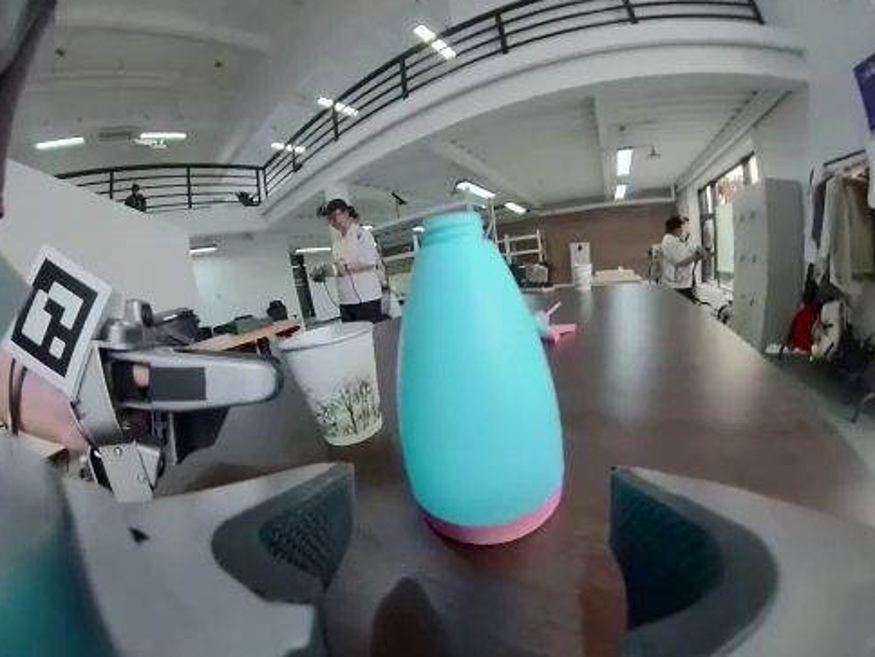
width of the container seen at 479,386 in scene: 0.074 meters
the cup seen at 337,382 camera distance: 0.196 meters
